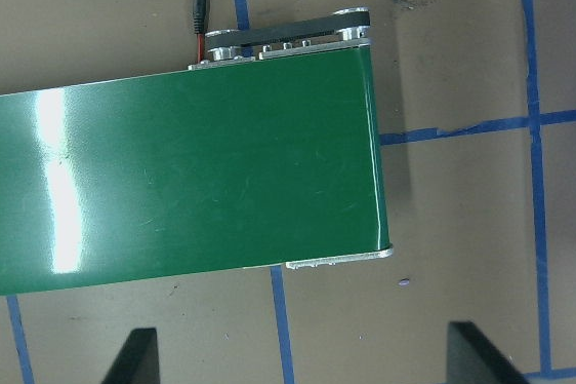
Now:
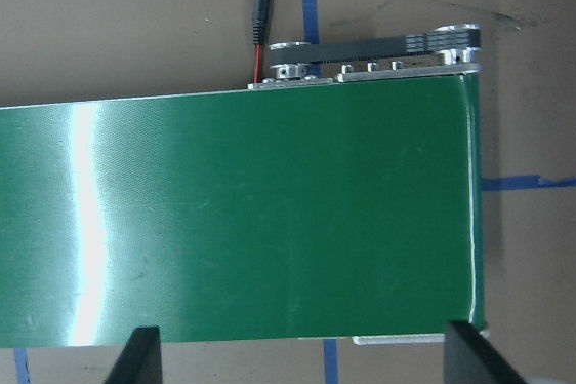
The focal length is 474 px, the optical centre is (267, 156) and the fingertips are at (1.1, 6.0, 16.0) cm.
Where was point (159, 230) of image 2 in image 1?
[121, 188]
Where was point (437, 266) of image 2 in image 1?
[348, 201]
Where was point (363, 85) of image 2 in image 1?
[279, 61]
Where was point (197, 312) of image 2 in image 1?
[155, 252]
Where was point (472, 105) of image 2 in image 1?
[367, 71]
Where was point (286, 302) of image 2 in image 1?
[227, 239]
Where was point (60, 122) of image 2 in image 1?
[30, 107]
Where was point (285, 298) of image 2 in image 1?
[226, 236]
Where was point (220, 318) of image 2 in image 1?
[175, 256]
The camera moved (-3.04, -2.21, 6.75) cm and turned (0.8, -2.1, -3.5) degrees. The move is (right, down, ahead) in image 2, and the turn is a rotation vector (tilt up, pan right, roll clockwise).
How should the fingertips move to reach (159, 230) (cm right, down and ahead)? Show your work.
Same point in image 1: (121, 188)
Lens distortion: small
Without the rotation = (121, 188) rotated by (-0.8, 2.1, 3.5) degrees = (138, 186)
Shift in y = 186 − 230 = -44 px
Pixels from centre = 186 − 156 = 30 px
Depth = (focal length × move down − pixels from centre × move ahead) ÷ shift = (474 × (-2.21) − 30 × 6.75) ÷ (-44) = (-1047.54 − 202.5) ÷ (-44) = -1250.04 ÷ (-44) = 28.4 cm
Right of the camera = (x − centre x) × depth ÷ focal length = (159 − 267) × 28.4 ÷ 474 = -6.5 cm
Down from the camera = (y − centre y) × depth ÷ focal length = (230 − 156) × 28.4 ÷ 474 = 4.4 cm
Offset = (right, down, depth) − fingertips = (-6.5, 4.4, 28.4) − (1.1, 6.0, 16.0) = (-7.6, -1.6, 12.4) cm
Would the fingertips close on that exact spot? no
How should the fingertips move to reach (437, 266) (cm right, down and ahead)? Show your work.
Same point in image 1: (348, 201)
Lens distortion: small
Without the rotation = (348, 201) rotated by (-0.8, 2.1, 3.5) degrees = (363, 213)
Shift in x = 363 − 437 = -74 px
Pixels from centre = 363 − 267 = 96 px
Depth = (focal length × move right − pixels from centre × move ahead) ÷ shift = (474 × (-3.04) − 96 × 6.75) ÷ (-74) = (-1440.96 − 648) ÷ (-74) = -2088.96 ÷ (-74) = 28.2 cm
Right of the camera = (x − centre x) × depth ÷ focal length = (437 − 267) × 28.2 ÷ 474 = 10.1 cm
Down from the camera = (y − centre y) × depth ÷ focal length = (266 − 156) × 28.2 ÷ 474 = 6.5 cm
Offset = (right, down, depth) − fingertips = (10.1, 6.5, 28.2) − (1.1, 6.0, 16.0) = (9.0, 0.5, 12.2) cm
Would the fingertips close on that exact spot? no
